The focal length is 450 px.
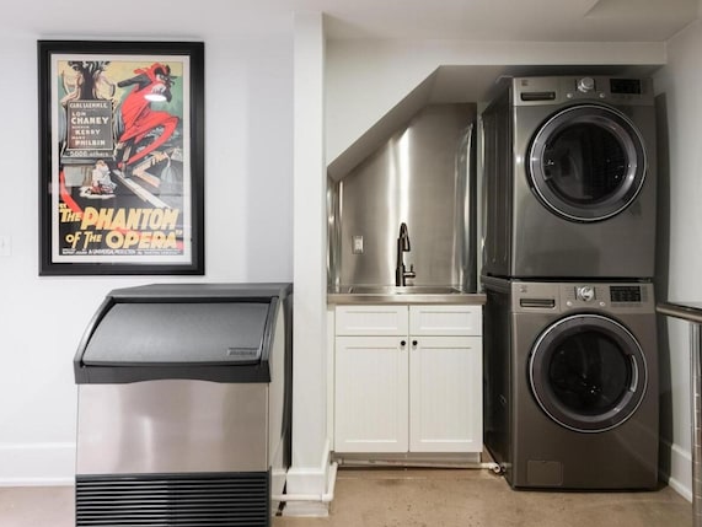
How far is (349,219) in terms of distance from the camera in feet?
9.83

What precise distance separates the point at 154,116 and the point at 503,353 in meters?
2.23

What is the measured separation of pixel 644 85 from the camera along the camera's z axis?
2214 mm

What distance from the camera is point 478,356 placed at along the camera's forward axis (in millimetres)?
2402

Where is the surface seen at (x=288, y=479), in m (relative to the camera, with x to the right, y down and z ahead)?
(-0.29, 0.99, 2.09)

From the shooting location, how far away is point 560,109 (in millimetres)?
2208

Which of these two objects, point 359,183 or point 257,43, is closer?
point 257,43

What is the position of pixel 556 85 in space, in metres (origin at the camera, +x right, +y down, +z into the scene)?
(1.02, -0.88, 2.21)

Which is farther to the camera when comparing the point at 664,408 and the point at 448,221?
the point at 448,221

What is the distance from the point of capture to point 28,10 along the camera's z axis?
2.20 m

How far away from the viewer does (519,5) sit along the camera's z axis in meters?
2.00

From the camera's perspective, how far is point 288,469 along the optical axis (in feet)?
7.18

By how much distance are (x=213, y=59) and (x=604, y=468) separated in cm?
289

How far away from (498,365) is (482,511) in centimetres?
72

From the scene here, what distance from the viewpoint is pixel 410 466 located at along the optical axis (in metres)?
2.46

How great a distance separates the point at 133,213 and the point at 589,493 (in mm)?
2728

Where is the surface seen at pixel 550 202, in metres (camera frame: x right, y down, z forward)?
(0.98, -0.30, 2.20)

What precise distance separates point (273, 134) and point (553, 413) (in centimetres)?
203

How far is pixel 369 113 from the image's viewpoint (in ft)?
7.71

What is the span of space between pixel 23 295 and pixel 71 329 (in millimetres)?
308

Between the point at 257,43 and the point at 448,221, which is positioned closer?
the point at 257,43
